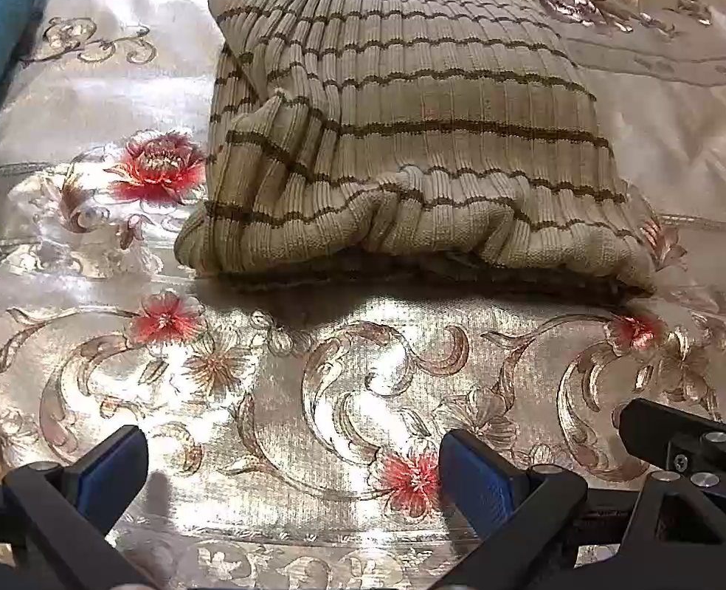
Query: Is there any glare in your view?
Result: Yes, bright glare on the shiny fabric.
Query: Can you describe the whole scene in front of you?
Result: A shiny, pale cloth patterned with red flowers and curling scrolls fills most of the view. A folded beige ribbed knit with dark stripes rests on it towards the top, and a bit of teal shows in the upper left corner. Black gripper parts, two of them with blue pads, reach in from the bottom.
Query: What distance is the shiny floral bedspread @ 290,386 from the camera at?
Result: 18.1 cm.
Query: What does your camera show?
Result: A folded beige ribbed knit item with dark stripes lies on a shiny floral cloth, with black gripper parts with blue pads at the bottom of the view.
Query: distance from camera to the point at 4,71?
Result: 26.4 cm.
